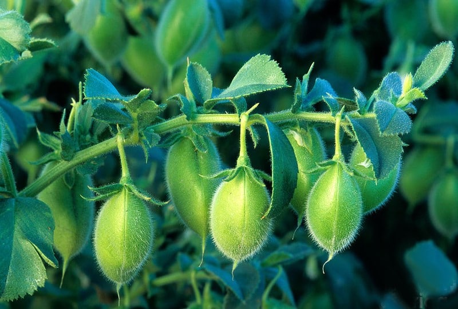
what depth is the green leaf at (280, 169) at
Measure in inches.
approximately 8.5 inches
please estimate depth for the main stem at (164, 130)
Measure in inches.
approximately 9.1 inches
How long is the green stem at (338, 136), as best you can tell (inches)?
approximately 0.5 inches
